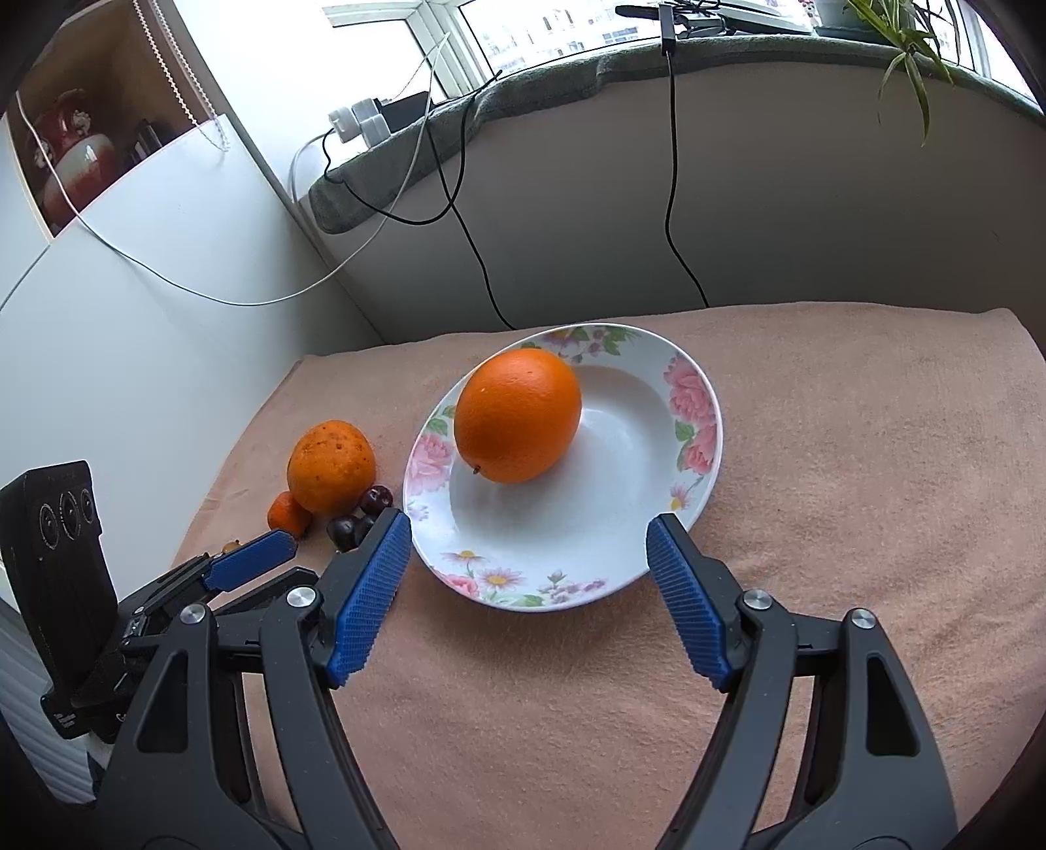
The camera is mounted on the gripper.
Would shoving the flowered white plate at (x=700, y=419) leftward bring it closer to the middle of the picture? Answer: yes
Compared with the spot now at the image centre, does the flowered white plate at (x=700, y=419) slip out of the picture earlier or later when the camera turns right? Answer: later
